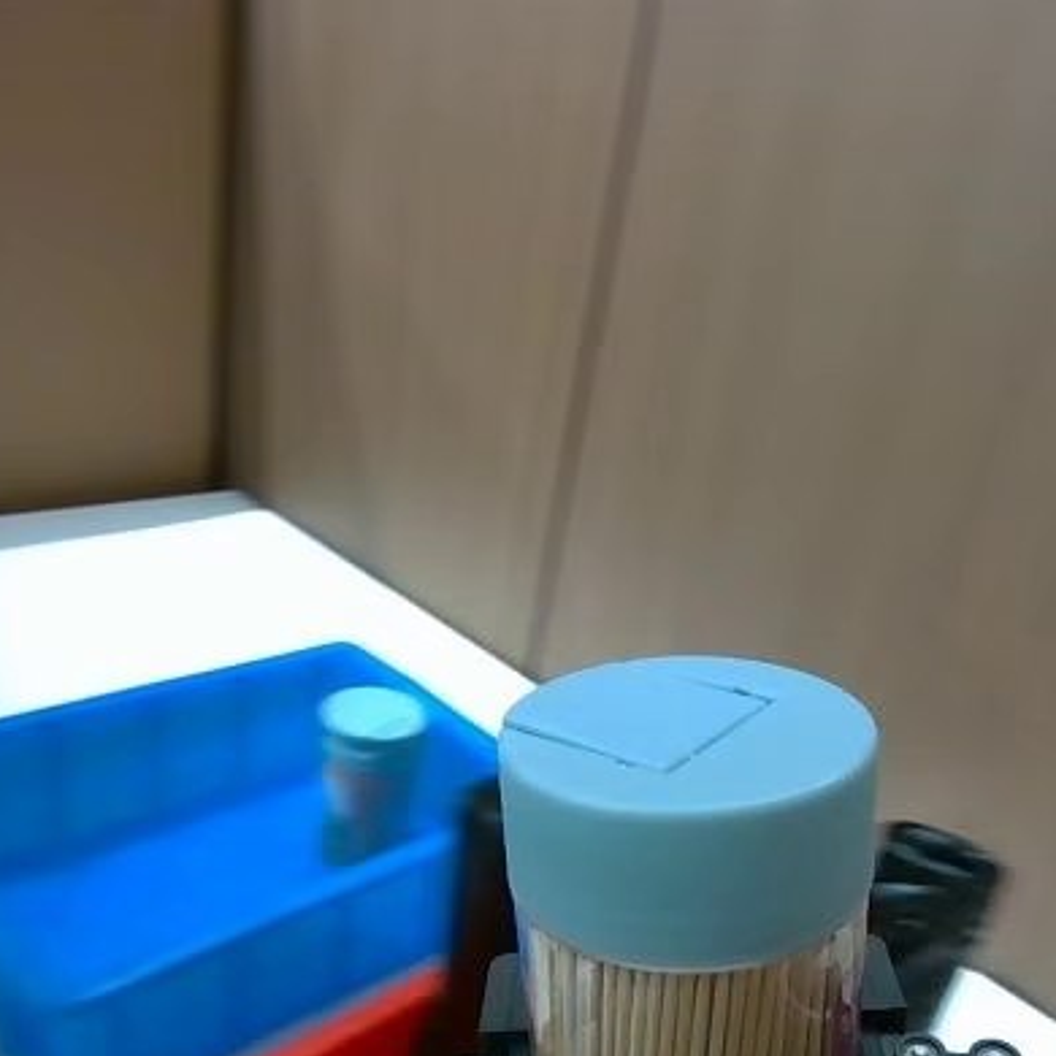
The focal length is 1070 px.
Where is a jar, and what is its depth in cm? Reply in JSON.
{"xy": [683, 797], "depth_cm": 11.3}
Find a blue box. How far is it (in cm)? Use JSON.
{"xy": [131, 900], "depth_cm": 48.1}
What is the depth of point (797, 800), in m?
0.115
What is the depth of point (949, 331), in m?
0.506
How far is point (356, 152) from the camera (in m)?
0.735
